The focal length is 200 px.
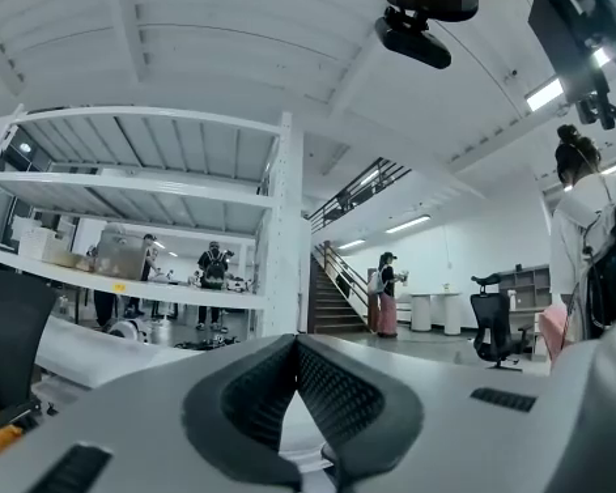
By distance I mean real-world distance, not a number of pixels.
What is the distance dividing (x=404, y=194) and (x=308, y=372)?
149.01 inches

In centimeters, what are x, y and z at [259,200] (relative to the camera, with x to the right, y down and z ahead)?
(-19.7, -18.8, 77.5)

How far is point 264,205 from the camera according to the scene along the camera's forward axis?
77.8cm

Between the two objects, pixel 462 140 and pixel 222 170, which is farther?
pixel 462 140

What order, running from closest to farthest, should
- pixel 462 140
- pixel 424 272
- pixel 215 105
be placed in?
pixel 215 105 → pixel 462 140 → pixel 424 272

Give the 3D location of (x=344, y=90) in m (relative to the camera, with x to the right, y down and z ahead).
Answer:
(0.331, -1.313, 1.397)

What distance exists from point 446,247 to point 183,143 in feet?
13.808

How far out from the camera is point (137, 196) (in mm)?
716

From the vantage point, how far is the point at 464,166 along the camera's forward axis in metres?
2.150

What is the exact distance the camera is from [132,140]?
2.661 feet

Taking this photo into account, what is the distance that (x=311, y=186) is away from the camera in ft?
21.330

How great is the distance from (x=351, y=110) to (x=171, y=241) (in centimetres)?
555.8

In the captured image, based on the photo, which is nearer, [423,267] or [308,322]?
[308,322]

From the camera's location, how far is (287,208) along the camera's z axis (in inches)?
49.81

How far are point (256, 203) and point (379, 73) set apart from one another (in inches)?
64.89

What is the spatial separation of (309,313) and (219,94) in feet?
10.209

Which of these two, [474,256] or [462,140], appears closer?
[462,140]

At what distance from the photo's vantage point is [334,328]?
3.271m

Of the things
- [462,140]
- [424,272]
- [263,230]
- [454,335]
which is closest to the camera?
[263,230]

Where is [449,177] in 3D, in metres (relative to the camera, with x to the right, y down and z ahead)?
(1.942, -0.930, 2.322)

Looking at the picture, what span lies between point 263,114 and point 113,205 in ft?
4.887

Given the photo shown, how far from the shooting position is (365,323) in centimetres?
359.6

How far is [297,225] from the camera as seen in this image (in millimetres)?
1265
